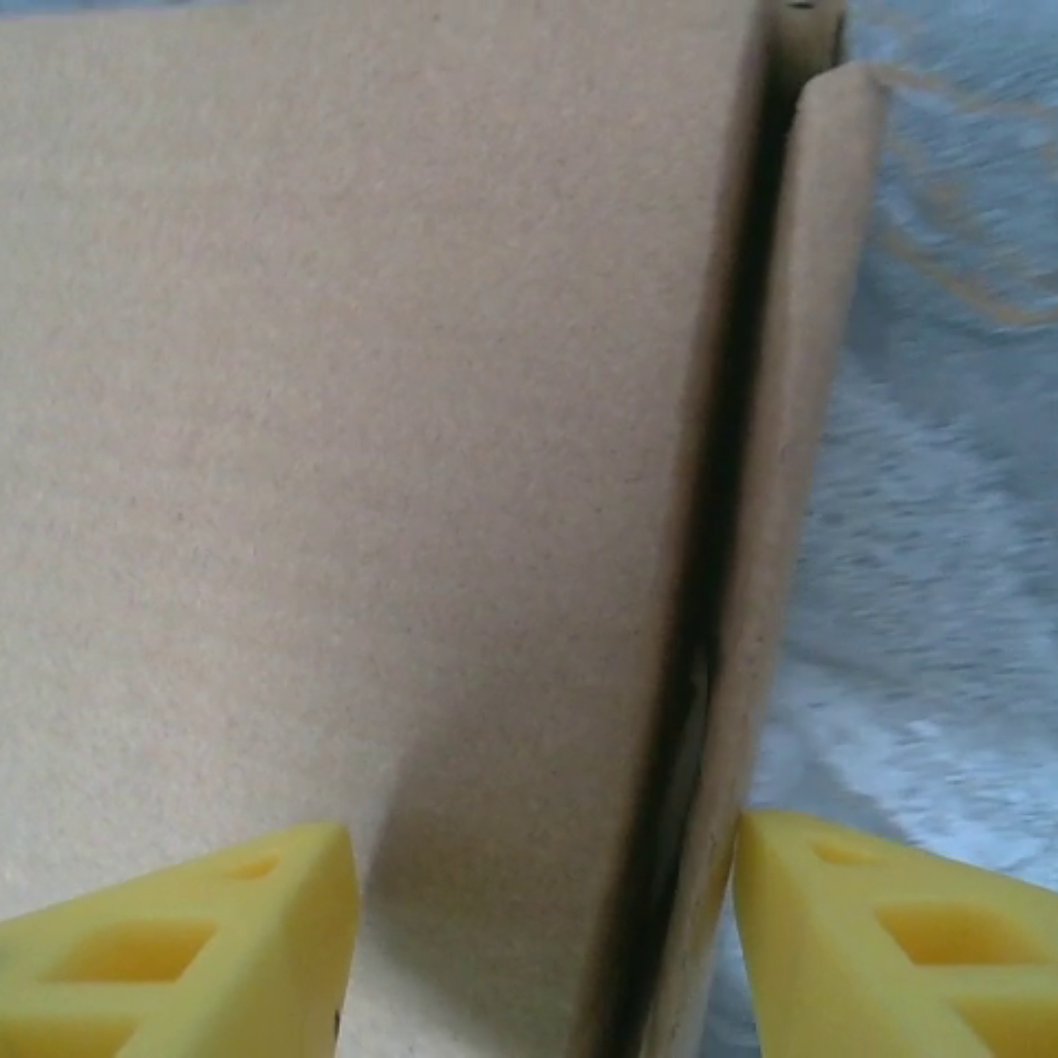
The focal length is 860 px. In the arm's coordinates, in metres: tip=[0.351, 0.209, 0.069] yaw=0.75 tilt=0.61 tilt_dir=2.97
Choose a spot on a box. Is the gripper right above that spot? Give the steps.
Box: at (322, 439)
Spot straight below the gripper: (555, 845)
Error right in the picture ~ -0.033 m
Error up in the picture ~ 0.048 m
Picture right, in the arm's axes = (cos(yaw), sin(yaw)) = (cos(0.75), sin(0.75)) = (0.732, 0.682)
Picture up, in the arm's axes = (-sin(yaw), cos(yaw)) = (-0.682, 0.732)
Move = error right * picture right + error up * picture up = -0.033 * (0.732, 0.682) + 0.048 * (-0.682, 0.732) = (-0.057, 0.013) m
Goal = tip + move = (0.351, 0.209) + (-0.057, 0.013) = (0.294, 0.222) m
Distance to move = sqrt((-0.057)**2 + 0.013**2) = 0.058 m
Lined up (within 0.02 m)? 0.058 >= 0.02, so no
